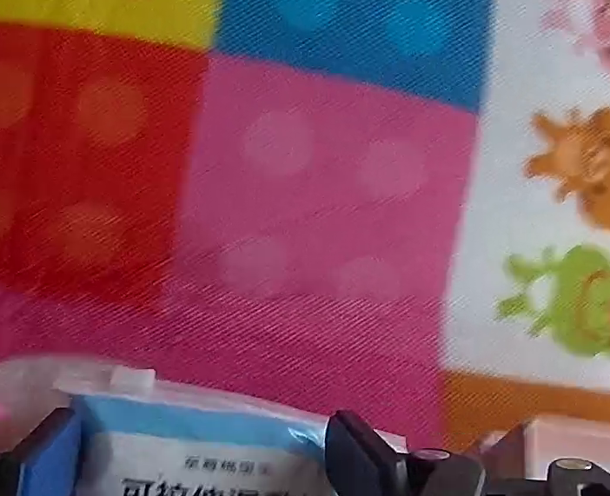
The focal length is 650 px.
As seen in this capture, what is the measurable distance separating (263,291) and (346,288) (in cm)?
2.9

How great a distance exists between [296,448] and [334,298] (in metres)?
0.101

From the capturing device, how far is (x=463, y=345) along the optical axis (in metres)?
0.232

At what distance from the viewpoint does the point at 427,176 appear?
0.751ft

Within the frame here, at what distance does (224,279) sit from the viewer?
0.220 m

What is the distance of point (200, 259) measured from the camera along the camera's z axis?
0.219 metres

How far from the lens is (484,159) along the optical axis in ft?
0.760

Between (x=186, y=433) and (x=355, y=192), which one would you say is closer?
(x=186, y=433)

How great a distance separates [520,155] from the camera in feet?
0.766

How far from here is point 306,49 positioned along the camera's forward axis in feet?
0.720

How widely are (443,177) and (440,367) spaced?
0.222 ft

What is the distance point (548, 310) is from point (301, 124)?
11.9 cm

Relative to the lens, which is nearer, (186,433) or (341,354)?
(186,433)

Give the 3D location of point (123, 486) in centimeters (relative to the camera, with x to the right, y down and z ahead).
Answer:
(-3.5, 4.7, 11.8)

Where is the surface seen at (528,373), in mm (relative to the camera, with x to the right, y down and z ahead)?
(86, 46, 232)

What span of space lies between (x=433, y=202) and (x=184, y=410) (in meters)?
0.134

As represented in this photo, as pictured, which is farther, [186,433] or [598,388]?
[598,388]

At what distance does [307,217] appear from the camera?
8.81 inches

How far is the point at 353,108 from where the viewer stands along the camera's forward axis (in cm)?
22.3

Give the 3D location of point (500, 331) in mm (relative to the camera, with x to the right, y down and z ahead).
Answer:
(75, 31, 236)

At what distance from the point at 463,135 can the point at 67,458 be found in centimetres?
17.5
